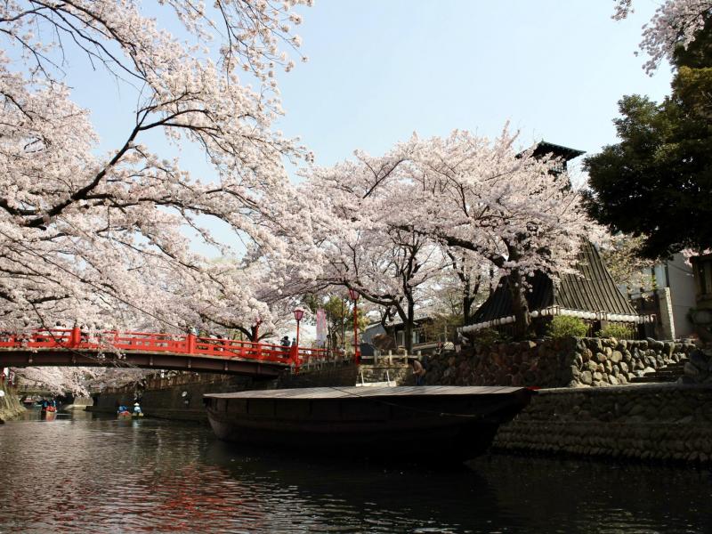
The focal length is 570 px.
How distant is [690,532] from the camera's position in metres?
8.14

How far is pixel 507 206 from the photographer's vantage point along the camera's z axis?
71.3 ft

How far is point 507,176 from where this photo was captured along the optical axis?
77.7 ft

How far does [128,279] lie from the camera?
10953 mm

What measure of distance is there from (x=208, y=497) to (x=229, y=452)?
8786 mm

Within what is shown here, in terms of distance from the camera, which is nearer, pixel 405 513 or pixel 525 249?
pixel 405 513

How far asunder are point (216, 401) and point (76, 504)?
38.9 feet

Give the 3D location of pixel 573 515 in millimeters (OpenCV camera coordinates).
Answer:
(3519, 4023, 9297)

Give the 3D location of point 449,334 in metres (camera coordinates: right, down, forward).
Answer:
(7.16, 5.13, 43.84)

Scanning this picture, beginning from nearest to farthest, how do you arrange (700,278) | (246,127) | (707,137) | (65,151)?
(246,127)
(65,151)
(707,137)
(700,278)

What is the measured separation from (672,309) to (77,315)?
32.8 m

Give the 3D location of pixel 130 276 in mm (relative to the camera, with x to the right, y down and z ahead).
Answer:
(-4409, 183, 11234)

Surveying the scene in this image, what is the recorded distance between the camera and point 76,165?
10.1 meters

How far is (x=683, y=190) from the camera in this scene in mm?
13367

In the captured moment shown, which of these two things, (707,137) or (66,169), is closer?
(66,169)

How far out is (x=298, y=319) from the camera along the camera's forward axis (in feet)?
101

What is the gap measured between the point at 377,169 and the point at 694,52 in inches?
691

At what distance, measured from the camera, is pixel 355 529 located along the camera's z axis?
8.64m

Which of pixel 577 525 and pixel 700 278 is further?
pixel 700 278

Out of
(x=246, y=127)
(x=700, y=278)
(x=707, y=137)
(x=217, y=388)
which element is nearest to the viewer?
(x=246, y=127)

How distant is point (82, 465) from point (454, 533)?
12.7m

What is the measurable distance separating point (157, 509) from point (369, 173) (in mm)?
21629

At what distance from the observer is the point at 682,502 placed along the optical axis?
9.95m
